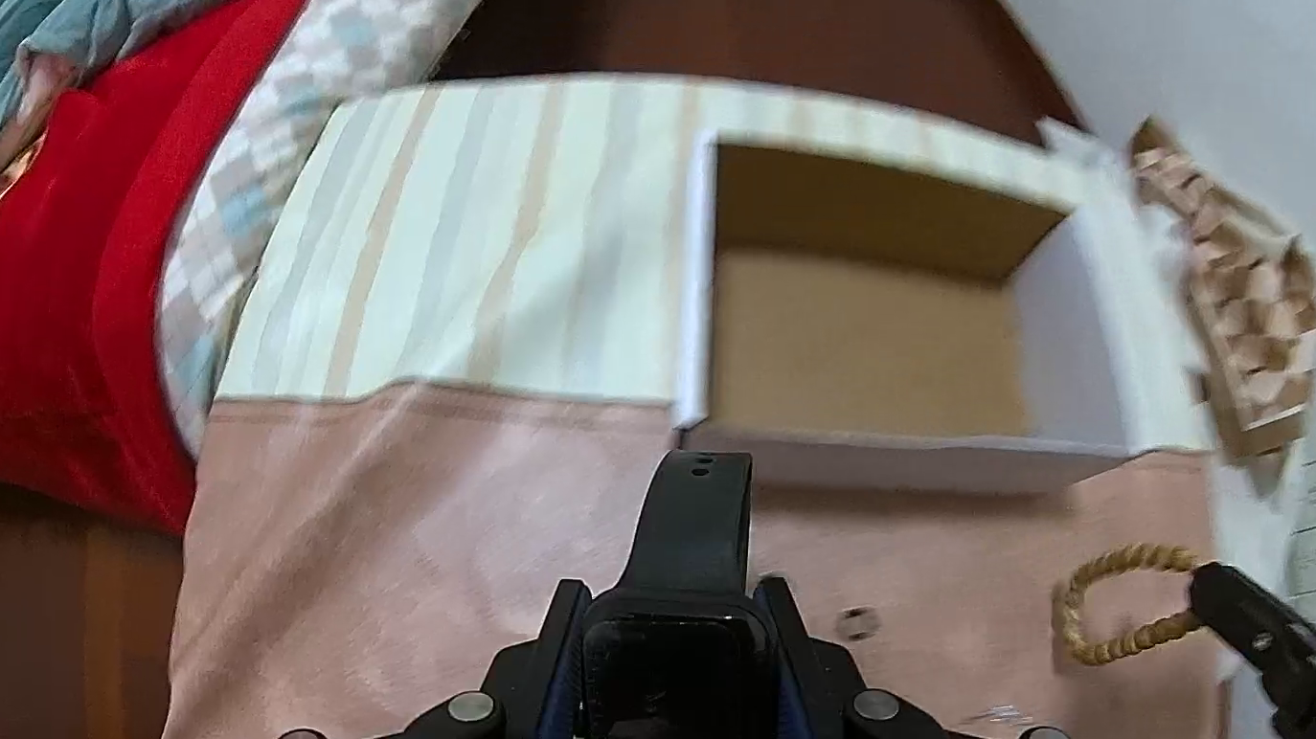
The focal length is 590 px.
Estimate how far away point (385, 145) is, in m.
0.28
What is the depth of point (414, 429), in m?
0.23
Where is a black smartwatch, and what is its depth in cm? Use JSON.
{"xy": [677, 653], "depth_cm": 9.1}
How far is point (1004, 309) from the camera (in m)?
0.27
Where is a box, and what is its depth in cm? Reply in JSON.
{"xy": [922, 324], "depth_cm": 26.1}
